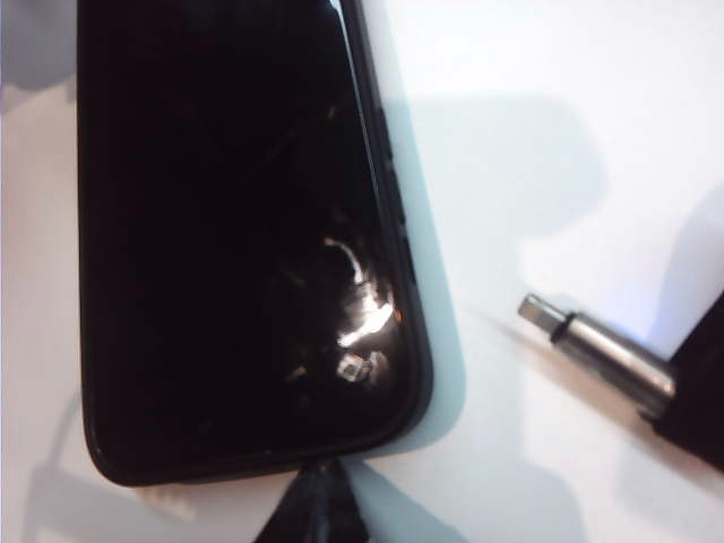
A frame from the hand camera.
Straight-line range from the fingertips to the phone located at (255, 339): 27 millimetres.
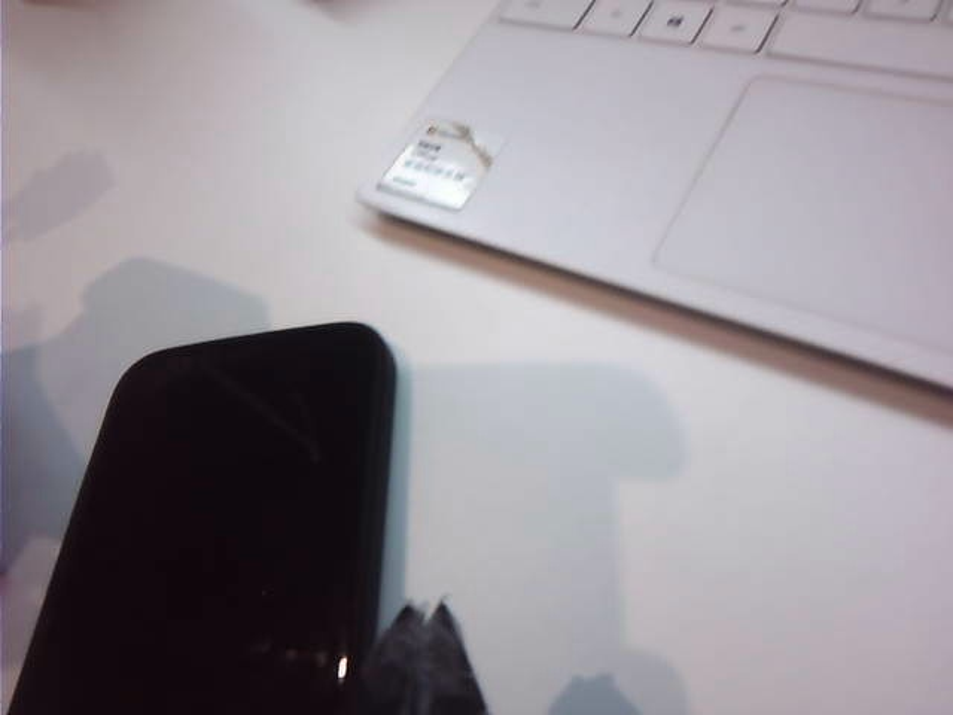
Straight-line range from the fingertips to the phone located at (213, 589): 74 millimetres.
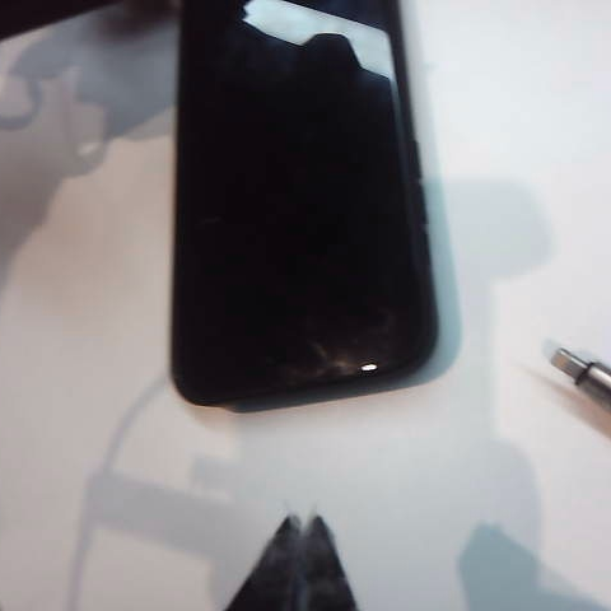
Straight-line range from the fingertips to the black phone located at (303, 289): 78 millimetres.
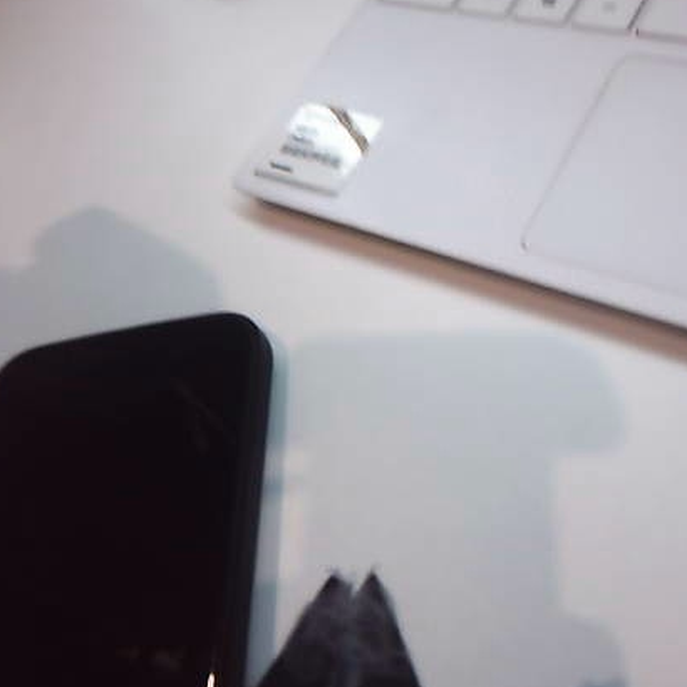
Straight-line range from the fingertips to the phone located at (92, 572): 99 millimetres.
